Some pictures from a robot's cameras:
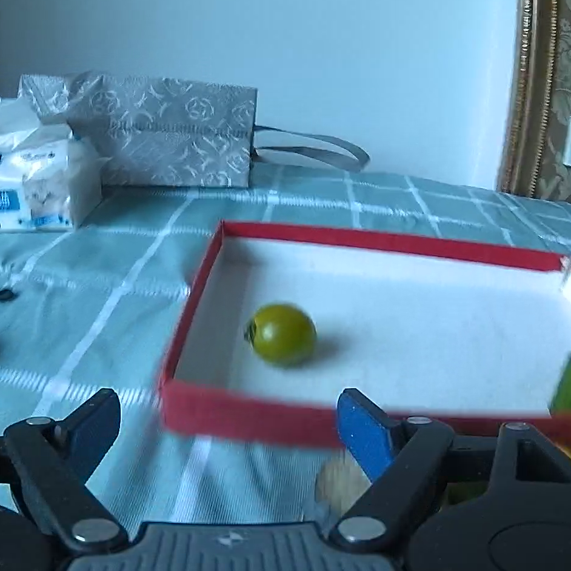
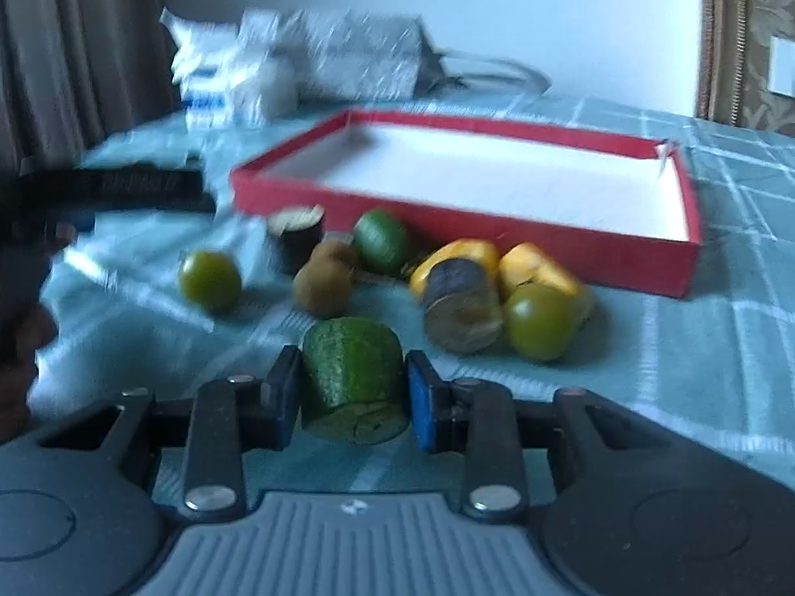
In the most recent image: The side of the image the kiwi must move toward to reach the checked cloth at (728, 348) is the right.
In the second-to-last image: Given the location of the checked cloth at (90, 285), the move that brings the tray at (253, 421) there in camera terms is 11.4 cm left, 6.0 cm up and 13.4 cm forward.
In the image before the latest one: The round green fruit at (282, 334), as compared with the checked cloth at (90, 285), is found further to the right in the image.
